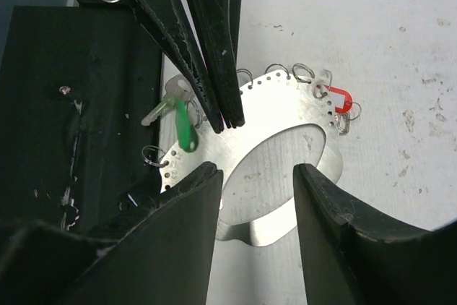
forward gripper travel left to the red-tagged key ... 13.0 cm.
the red-tagged key sideways correction ... Right by 7.5 cm.
